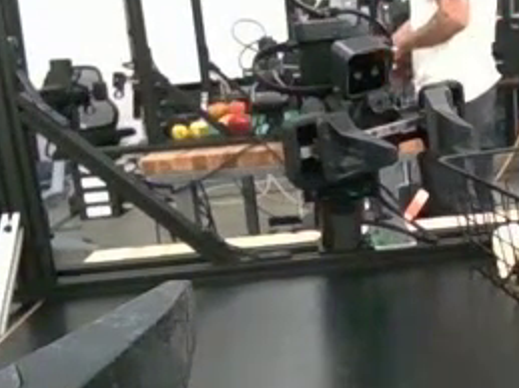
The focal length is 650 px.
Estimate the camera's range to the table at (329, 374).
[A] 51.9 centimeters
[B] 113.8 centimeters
[A]
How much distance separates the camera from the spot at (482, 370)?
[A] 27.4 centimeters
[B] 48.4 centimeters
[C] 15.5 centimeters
[B]
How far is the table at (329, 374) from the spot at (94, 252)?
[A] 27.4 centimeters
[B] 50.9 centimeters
[B]
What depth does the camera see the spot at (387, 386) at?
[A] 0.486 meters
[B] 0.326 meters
[A]
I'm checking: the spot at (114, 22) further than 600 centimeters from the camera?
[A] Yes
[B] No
[B]
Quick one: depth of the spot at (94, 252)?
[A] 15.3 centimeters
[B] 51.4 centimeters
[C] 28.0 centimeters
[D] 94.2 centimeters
[D]
